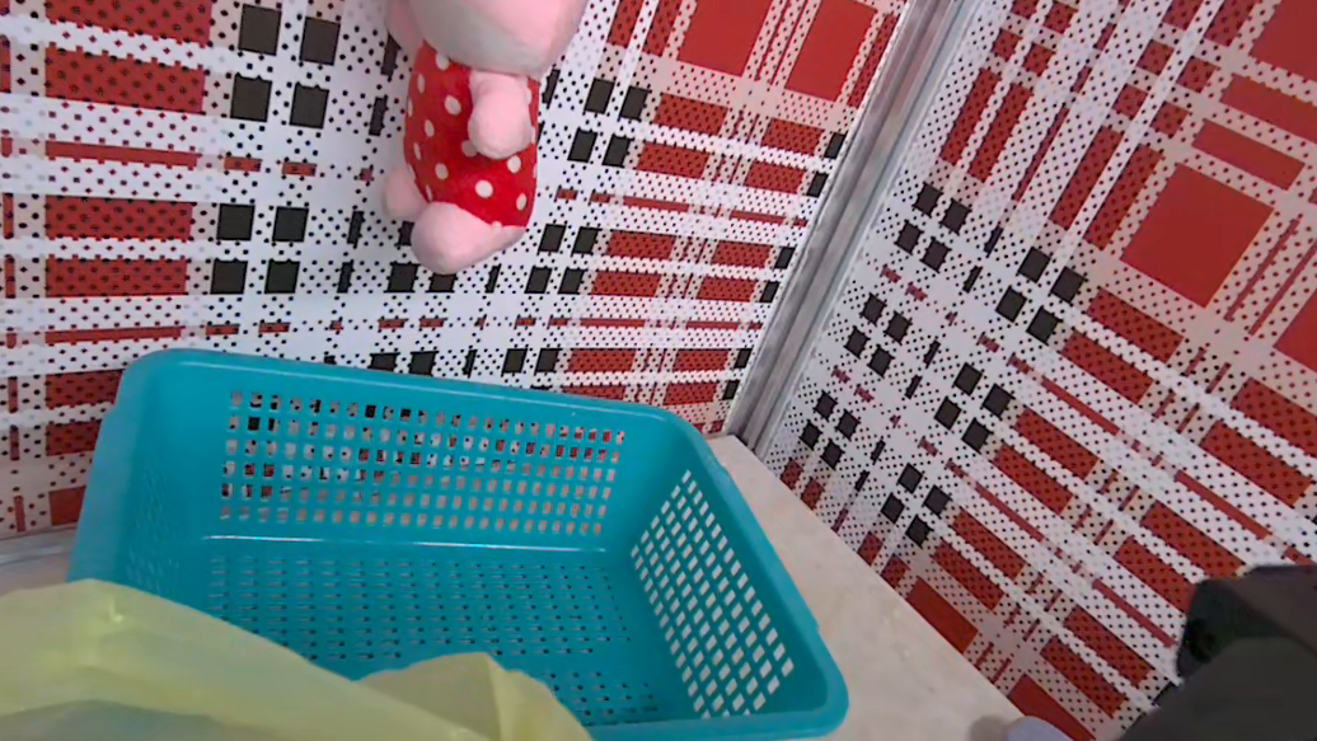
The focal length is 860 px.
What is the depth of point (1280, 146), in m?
0.555
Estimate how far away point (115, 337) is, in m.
0.481
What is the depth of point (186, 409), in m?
0.476
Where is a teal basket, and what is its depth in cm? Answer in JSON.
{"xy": [390, 519], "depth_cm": 56.0}
